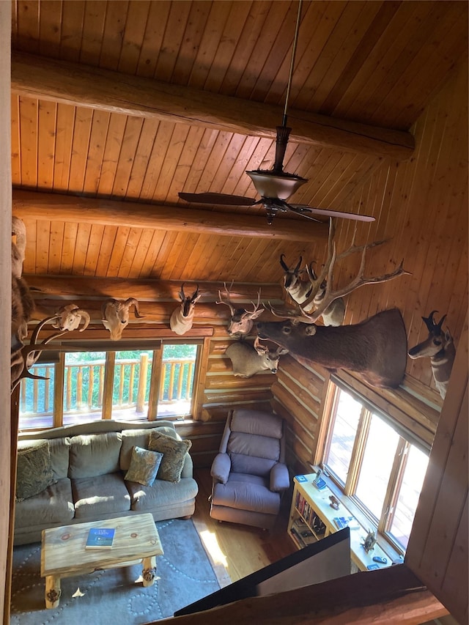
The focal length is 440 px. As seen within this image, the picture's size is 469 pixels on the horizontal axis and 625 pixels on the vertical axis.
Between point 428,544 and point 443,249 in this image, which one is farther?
point 443,249

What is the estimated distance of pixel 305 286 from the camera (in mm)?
5344

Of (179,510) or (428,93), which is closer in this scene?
(428,93)

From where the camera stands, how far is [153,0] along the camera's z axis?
3.08m

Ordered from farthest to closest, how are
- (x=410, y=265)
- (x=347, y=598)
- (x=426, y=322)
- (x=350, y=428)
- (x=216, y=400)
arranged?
(x=216, y=400)
(x=350, y=428)
(x=410, y=265)
(x=426, y=322)
(x=347, y=598)

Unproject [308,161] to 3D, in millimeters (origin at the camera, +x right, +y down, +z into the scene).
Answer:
(799, -1622, 4699)

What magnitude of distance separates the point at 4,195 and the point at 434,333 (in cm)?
368

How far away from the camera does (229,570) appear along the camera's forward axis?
5.14 metres

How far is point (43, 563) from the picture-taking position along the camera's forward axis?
4375mm

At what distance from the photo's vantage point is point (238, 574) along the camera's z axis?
5.07 m

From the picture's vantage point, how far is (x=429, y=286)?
4188mm

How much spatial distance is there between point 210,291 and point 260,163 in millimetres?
2303

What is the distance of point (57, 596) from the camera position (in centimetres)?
445

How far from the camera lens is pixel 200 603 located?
1.14 m

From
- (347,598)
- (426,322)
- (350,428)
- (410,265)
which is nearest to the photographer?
(347,598)

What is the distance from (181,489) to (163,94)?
4716mm

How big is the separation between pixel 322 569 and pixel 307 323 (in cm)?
338

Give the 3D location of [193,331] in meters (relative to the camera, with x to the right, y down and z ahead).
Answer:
(-0.61, 0.29, 6.58)

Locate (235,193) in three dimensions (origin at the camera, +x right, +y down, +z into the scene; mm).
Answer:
(12, -1346, 4957)

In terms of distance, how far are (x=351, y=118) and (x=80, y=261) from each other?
3571mm

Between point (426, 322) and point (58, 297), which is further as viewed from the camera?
point (58, 297)

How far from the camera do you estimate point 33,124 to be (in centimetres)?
372

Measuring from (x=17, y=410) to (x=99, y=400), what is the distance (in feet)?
16.5
